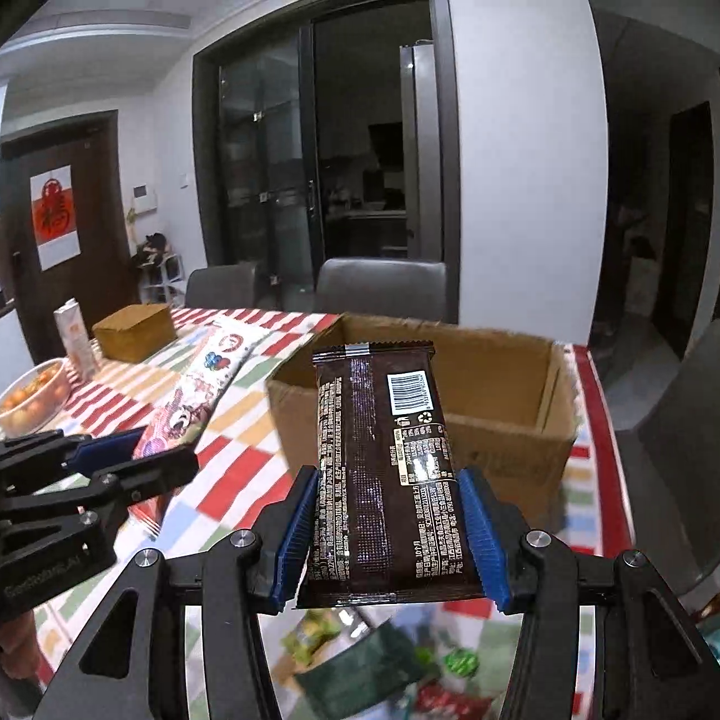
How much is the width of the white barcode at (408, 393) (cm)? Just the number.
1.6
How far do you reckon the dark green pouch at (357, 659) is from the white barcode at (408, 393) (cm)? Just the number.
19.5
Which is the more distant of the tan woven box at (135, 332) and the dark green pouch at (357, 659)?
tan woven box
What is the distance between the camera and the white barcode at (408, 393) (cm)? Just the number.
14.1
